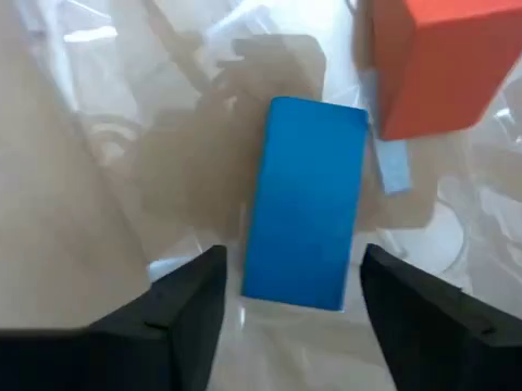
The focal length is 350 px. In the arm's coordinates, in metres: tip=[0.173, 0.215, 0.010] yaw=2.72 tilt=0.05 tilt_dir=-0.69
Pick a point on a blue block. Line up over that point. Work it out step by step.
Blue block: at (306, 203)
Going straight down, the gripper lands at: (300, 256)
Error right in the picture ≈ 0.000 m
Error up in the picture ≈ 0.020 m
Picture right, in the arm's axes = (cos(yaw), sin(yaw)) = (cos(2.72), sin(2.72)) = (-0.912, 0.409)
Picture up, in the arm's axes = (-sin(yaw), cos(yaw)) = (-0.409, -0.912)
Move = error right × picture right + error up × picture up = 0.000 × (-0.912, 0.409) + 0.020 × (-0.409, -0.912) = (-0.008, -0.018) m
Goal = tip + move = (0.173, 0.215) + (-0.008, -0.018) = (0.165, 0.197) m
Length of the move = √((-0.008)² + (-0.018)²) = 0.01970 m
Lined up before the move (within 0.02 m)? 0.01970 < 0.02, so yes
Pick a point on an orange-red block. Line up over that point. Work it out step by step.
Orange-red block: at (448, 59)
Going straight down, the gripper lands at: (300, 256)
Error right in the picture ≈ 0.030 m
Error up in the picture ≈ 0.057 m
Picture right, in the arm's axes = (cos(yaw), sin(yaw)) = (cos(2.72), sin(2.72)) = (-0.912, 0.409)
Picture up, in the arm's axes = (-sin(yaw), cos(yaw)) = (-0.409, -0.912)
Move = error right × picture right + error up × picture up = 0.030 × (-0.912, 0.409) + 0.057 × (-0.409, -0.912) = (-0.051, -0.040) m
Goal = tip + move = (0.173, 0.215) + (-0.051, -0.040) = (0.122, 0.175) m
Length of the move = √((-0.051)² + (-0.040)²) = 0.065 m
Lined up before the move (within 0.02 m)? 0.065 ≥ 0.02, so no
